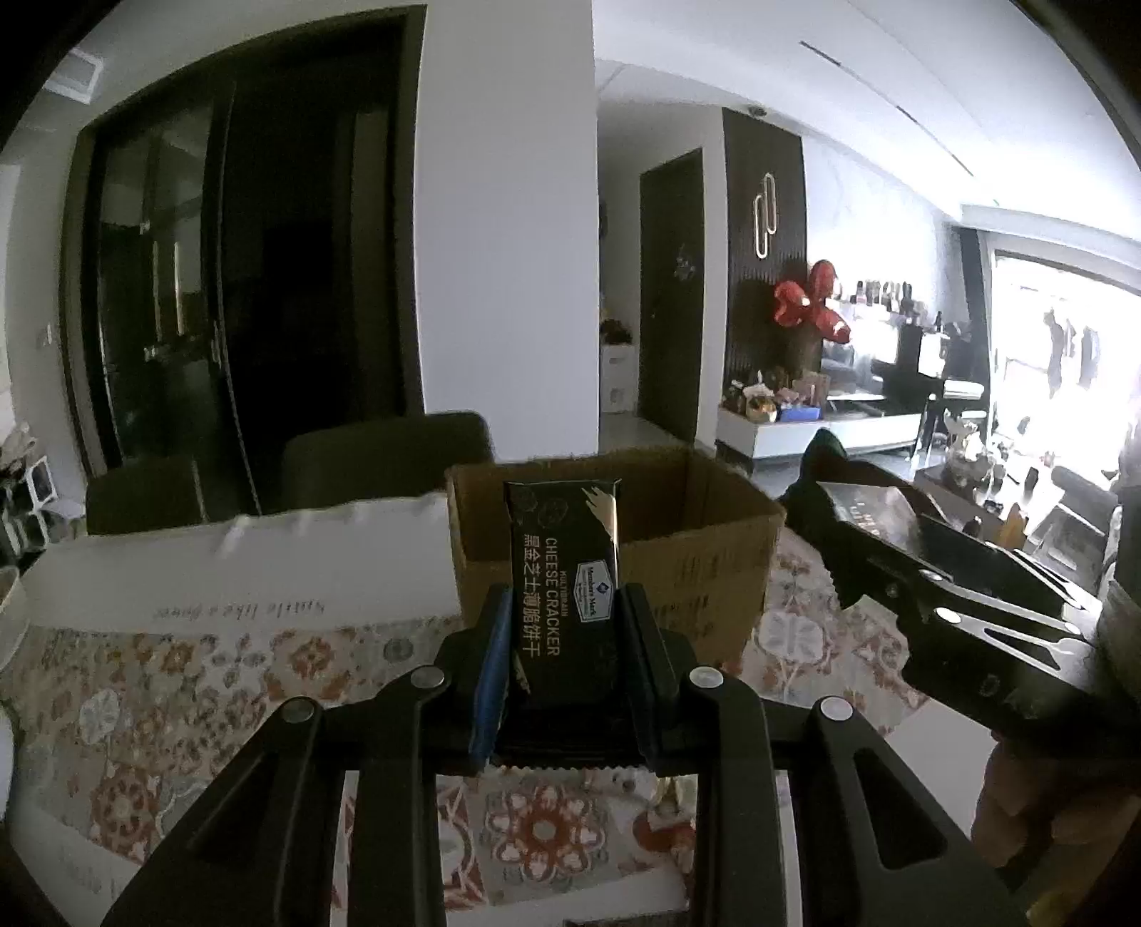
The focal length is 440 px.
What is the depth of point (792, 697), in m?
0.300
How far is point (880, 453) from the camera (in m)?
2.700
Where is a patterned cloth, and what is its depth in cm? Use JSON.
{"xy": [568, 835], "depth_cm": 21.1}
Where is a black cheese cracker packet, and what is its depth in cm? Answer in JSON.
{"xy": [564, 523], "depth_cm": 13.1}
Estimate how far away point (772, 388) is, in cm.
242.1
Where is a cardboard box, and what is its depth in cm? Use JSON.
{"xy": [699, 533], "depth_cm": 26.8}
